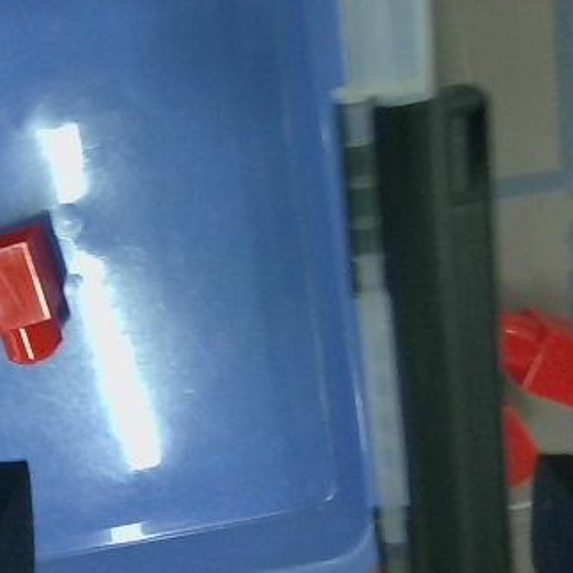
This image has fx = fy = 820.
### how far forward must the claw go to be level with the red block at (9,269)
1: 18.5cm
2: 27.5cm
3: 40.9cm
1

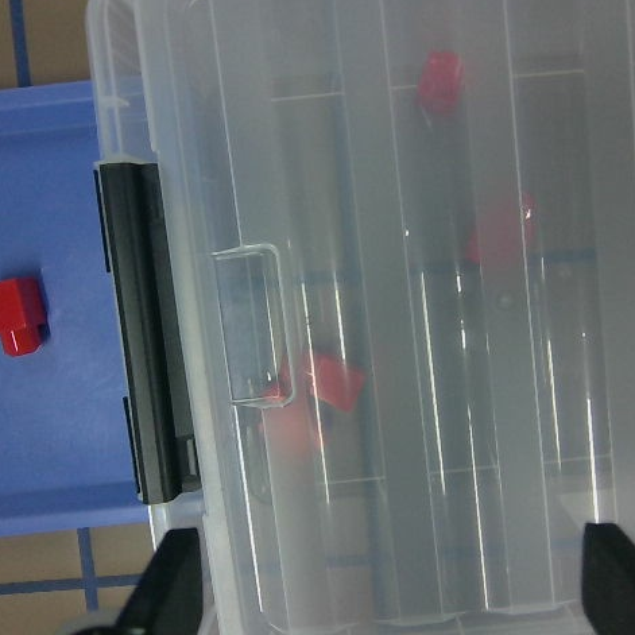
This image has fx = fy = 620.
### how far forward must the claw go to be level with the red block at (10,304)
1: 149.1cm
2: 69.1cm
3: 32.0cm
3

